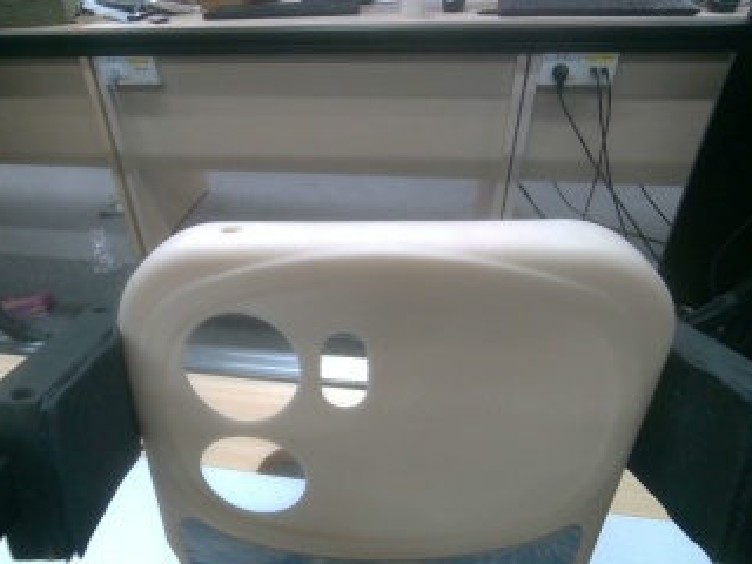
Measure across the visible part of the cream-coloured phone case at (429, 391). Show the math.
True span ≈ 7.8 cm
Endpoints: (135, 391), (652, 391)
Span in the image = 652 − 135 = 517 px
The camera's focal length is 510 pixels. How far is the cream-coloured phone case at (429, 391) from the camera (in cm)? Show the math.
Distance = focal length × true span / span in the image = 510 × 7.8 / 517 = 7.7 cm
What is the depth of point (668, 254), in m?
1.141
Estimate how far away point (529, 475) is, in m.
0.079
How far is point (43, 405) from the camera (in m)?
0.062
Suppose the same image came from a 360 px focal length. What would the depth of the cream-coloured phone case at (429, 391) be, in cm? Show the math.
Distance = focal length × true span / span in the image = 360 × 7.8 / 517 = 5.4 cm
